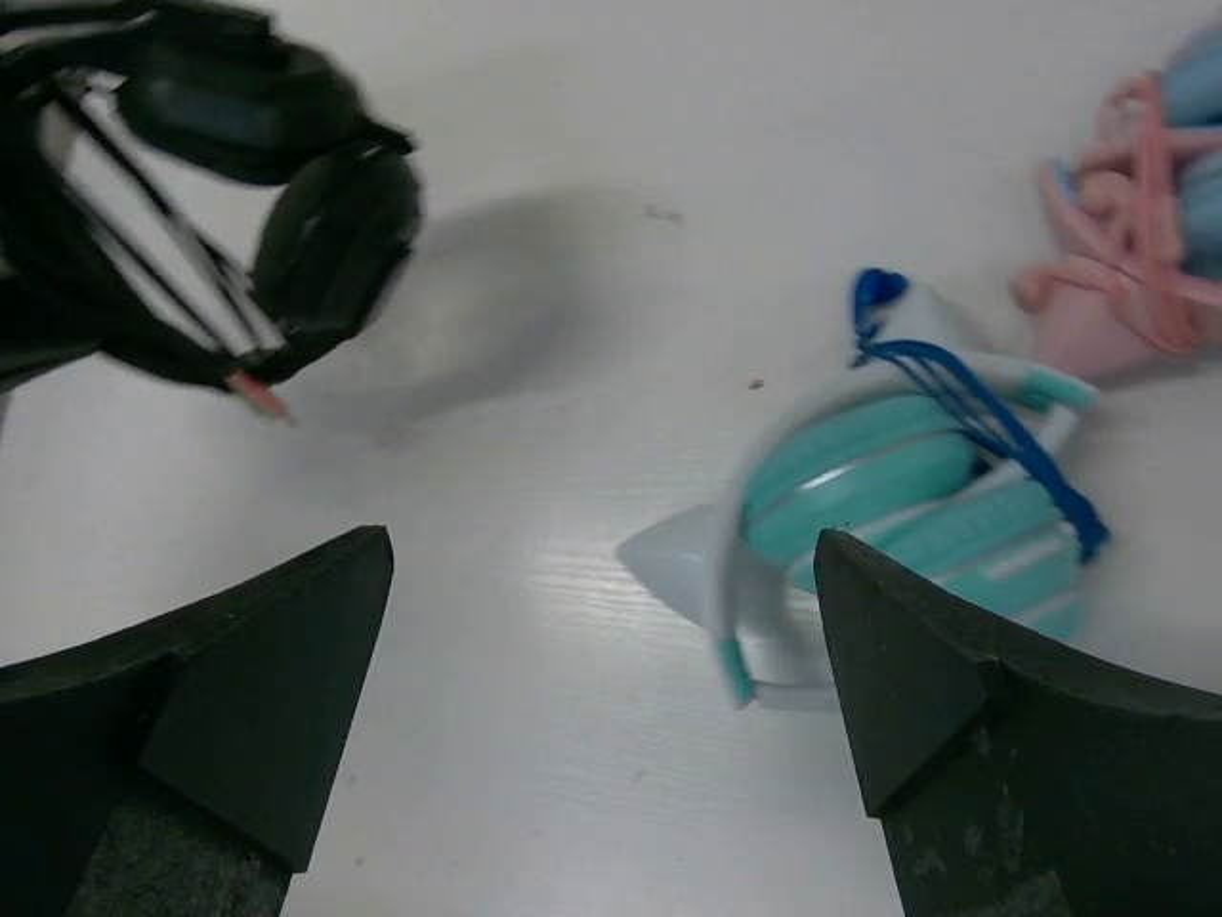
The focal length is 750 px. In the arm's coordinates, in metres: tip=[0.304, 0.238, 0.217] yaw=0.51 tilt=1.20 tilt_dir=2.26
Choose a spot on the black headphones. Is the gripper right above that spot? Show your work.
Black headphones: pixel (252, 106)
Going straight down, the gripper lands at: (808, 617)
Error right in the picture ≈ -0.151 m
Error up in the picture ≈ 0.175 m
Picture right, in the arm's axes = (cos(yaw), sin(yaw)) = (cos(0.51), sin(0.51)) = (0.873, 0.488)
Picture up, in the arm's axes = (-sin(yaw), cos(yaw)) = (-0.488, 0.873)
Move = error right · picture right + error up · picture up = -0.151 · (0.873, 0.488) + 0.175 · (-0.488, 0.873) = (-0.217, 0.079) m
Target = tip + move = (0.304, 0.238) + (-0.217, 0.079) = (0.087, 0.317) m
Distance to move = √((-0.217)² + 0.079²) = 0.231 m
Lined up (within 0.02 m)? 0.231 ≥ 0.02, so no
